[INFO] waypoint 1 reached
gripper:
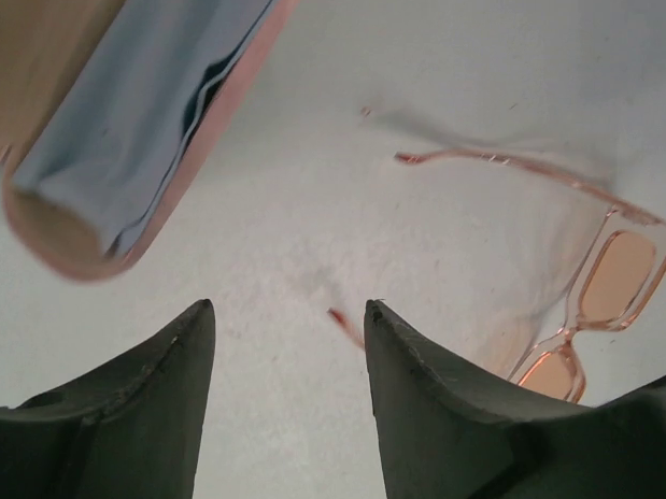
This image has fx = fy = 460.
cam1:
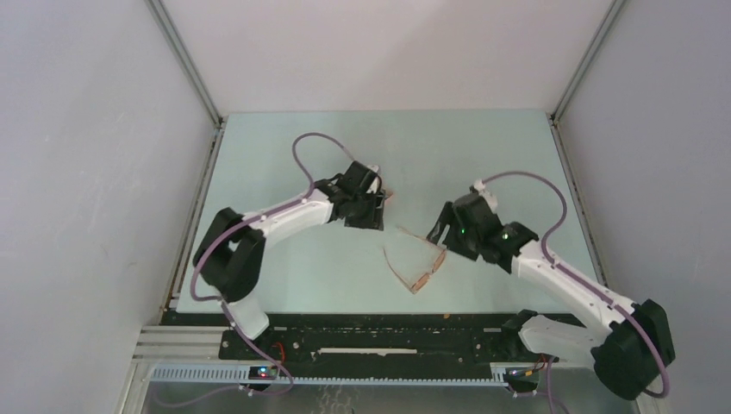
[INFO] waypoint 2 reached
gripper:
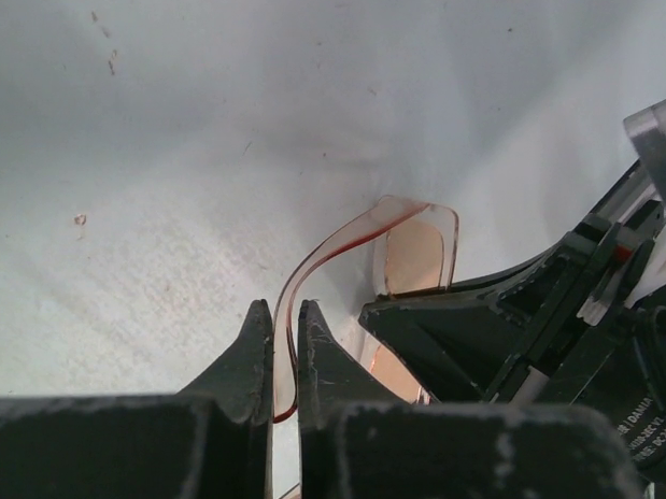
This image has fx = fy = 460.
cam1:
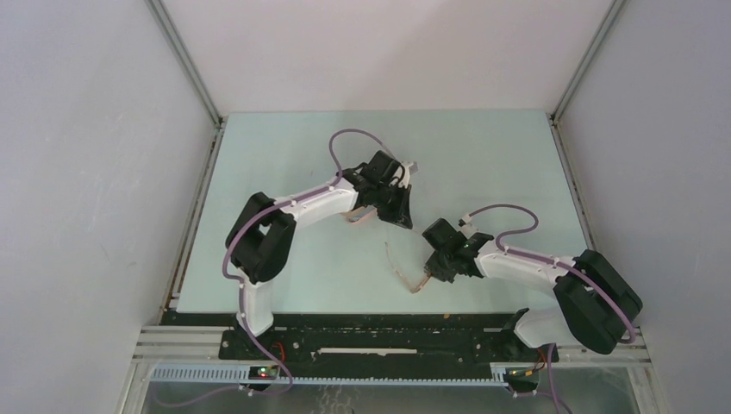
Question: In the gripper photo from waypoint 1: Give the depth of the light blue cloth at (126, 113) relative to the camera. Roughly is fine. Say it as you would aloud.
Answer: One hundred fifty-eight millimetres.

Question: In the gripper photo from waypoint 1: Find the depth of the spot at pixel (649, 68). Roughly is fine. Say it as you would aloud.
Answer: Two hundred forty-three millimetres.

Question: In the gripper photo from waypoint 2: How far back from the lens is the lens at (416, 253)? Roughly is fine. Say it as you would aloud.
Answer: Two hundred eighty-two millimetres.

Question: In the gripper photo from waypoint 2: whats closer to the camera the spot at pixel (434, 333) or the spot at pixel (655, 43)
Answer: The spot at pixel (434, 333).

